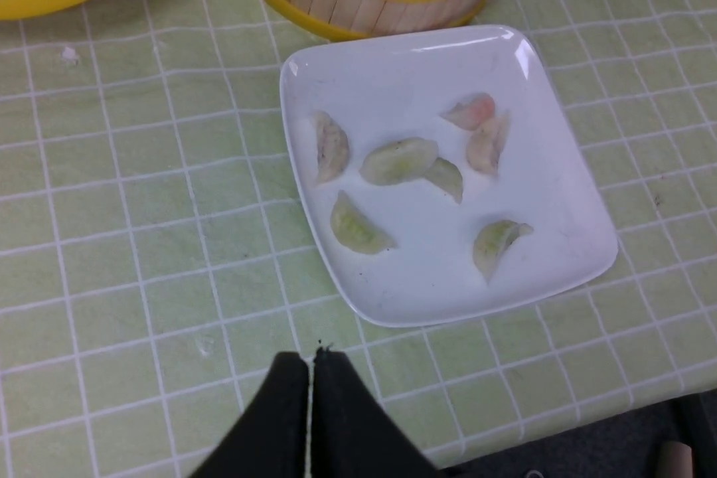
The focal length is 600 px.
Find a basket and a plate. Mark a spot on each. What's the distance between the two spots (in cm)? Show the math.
Basket: at (340, 20), depth: about 48.5 cm
Plate: at (384, 81), depth: about 49.3 cm
Difference across the image: about 6.0 cm
Depth difference = 49.3 - 48.5 = 0.8 cm
Straight-line distance = sqrt(difference across the image^2 + depth difference^2) = sqrt(6.0^2 + 0.8^2) = 6.1 cm
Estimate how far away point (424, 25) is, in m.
0.496
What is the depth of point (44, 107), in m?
0.440
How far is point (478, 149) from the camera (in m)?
0.473
